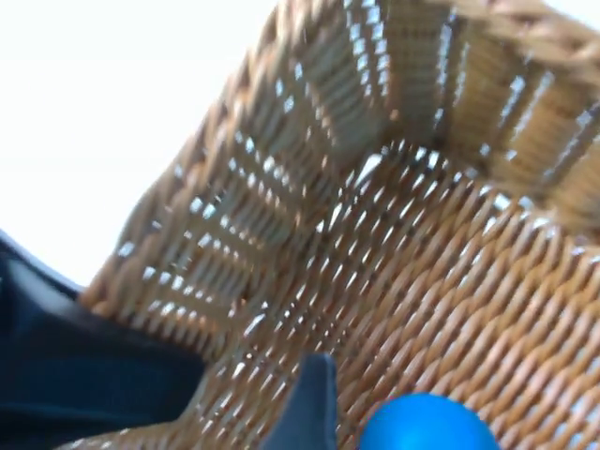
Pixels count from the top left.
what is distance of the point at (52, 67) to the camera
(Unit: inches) ~13.0 inches.
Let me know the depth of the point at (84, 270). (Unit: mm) ~312 millimeters.
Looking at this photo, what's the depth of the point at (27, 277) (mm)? ~132 millimeters.
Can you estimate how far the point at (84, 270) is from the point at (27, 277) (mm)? ~188 millimeters.
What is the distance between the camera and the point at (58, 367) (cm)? ~14.4 centimeters.
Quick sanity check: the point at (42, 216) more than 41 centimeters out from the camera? No.
